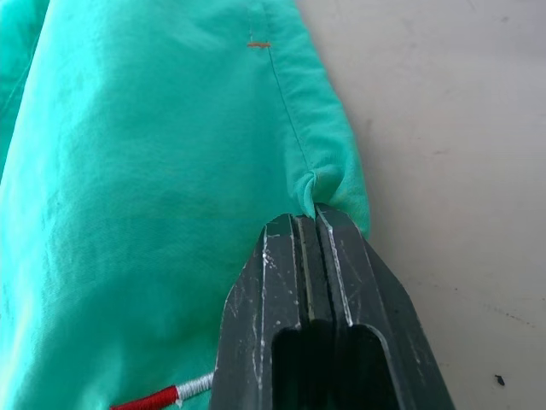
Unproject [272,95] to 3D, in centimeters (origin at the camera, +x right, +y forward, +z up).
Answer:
(0.0, 11.8, 3.8)

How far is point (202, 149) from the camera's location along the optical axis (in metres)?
0.102

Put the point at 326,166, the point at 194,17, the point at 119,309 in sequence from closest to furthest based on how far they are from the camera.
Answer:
the point at 119,309 < the point at 326,166 < the point at 194,17

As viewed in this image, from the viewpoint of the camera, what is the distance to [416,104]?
4.75 inches

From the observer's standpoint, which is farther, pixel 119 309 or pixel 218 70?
pixel 218 70

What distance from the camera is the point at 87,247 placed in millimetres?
82

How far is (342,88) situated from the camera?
0.127 metres

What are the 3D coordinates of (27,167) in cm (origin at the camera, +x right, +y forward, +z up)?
(-7.8, 10.5, 1.1)

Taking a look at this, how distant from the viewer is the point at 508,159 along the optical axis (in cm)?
10.6

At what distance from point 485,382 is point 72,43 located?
160mm

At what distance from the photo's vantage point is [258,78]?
0.120 m

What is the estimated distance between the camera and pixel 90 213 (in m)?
0.084

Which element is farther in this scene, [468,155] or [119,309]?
[468,155]

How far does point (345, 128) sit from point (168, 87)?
5.9cm

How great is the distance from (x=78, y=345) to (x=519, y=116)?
148 millimetres

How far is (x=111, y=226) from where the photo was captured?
0.083 meters

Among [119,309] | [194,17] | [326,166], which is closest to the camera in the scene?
[119,309]

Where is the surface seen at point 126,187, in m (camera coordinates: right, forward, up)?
(-0.038, 0.087, 0.004)

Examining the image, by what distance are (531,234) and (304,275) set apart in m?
0.075

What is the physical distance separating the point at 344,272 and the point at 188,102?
0.077 m

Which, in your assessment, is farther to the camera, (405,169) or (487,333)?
(405,169)

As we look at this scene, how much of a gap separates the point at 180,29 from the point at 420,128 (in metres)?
0.092

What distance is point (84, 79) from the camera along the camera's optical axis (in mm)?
104
